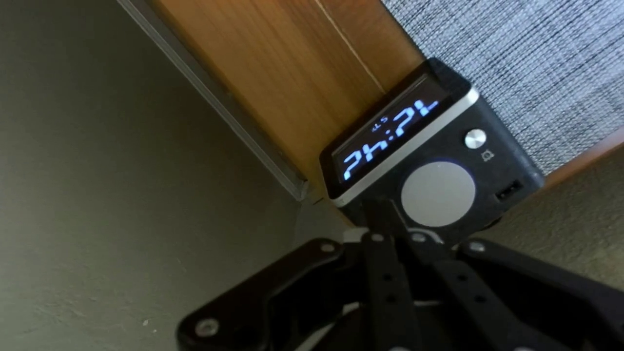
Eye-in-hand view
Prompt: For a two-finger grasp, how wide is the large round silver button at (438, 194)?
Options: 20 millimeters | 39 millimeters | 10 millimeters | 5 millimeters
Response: 39 millimeters

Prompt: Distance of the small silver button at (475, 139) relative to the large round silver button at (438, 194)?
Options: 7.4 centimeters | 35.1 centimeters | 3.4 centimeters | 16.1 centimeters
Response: 3.4 centimeters

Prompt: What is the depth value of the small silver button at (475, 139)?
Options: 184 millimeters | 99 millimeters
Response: 184 millimeters

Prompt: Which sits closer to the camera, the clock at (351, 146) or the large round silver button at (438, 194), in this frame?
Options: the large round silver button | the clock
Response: the large round silver button

